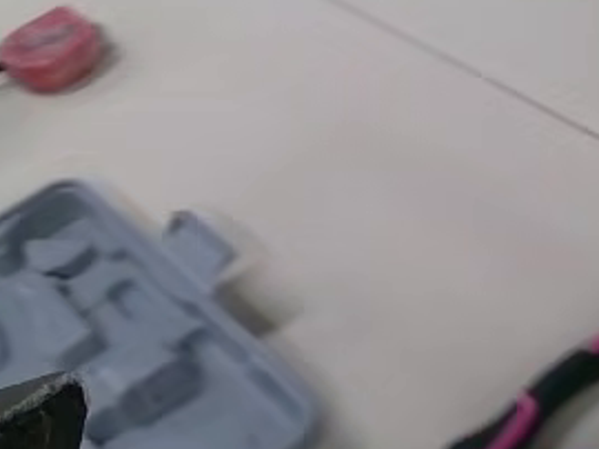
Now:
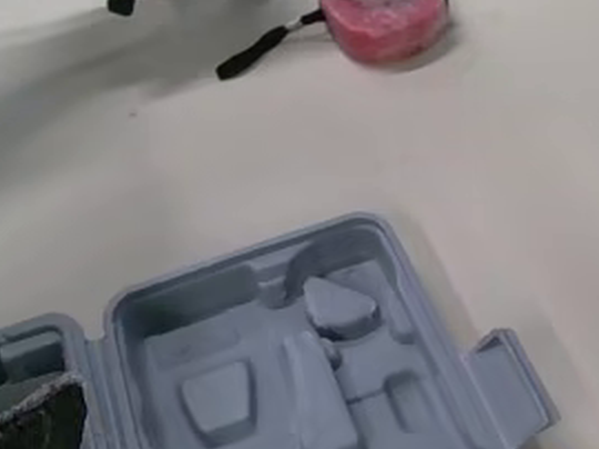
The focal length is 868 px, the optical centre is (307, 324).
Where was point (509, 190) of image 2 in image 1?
[179, 141]
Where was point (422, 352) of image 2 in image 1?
[132, 260]
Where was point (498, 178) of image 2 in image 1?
[169, 137]
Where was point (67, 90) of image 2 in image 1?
out of view
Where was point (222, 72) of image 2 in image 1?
out of view
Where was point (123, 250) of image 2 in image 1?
out of view
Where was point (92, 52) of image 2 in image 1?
out of view
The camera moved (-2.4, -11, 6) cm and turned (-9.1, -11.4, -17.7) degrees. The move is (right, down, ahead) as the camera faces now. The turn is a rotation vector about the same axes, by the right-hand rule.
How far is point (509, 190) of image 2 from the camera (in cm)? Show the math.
Same point in image 1: (179, 141)
Lens distortion: small
With the camera's turn undone = (179, 141) rotated by (9.1, 11.4, 17.7) degrees = (435, -12)
Shift in y = -12 - 190 = -202 px
Pixels from centre = -12 - 324 = -336 px
Depth = (focal length × move down - pixels from centre × move ahead) / shift = (868 × (-11) - (-336) × 6) / (-202) = (-9548 - (-2016)) / (-202) = -7532 / (-202) = 37.3 cm
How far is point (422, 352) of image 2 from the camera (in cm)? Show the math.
Same point in image 1: (132, 260)
Lens distortion: small
With the camera's turn undone = (132, 260) rotated by (9.1, 11.4, 17.7) degrees = (352, 98)
Shift in y = 98 - 352 = -254 px
Pixels from centre = 98 - 324 = -226 px
Depth = (focal length × move down - pixels from centre × move ahead) / shift = (868 × (-11) - (-226) × 6) / (-254) = (-9548 - (-1356)) / (-254) = -8192 / (-254) = 32.3 cm
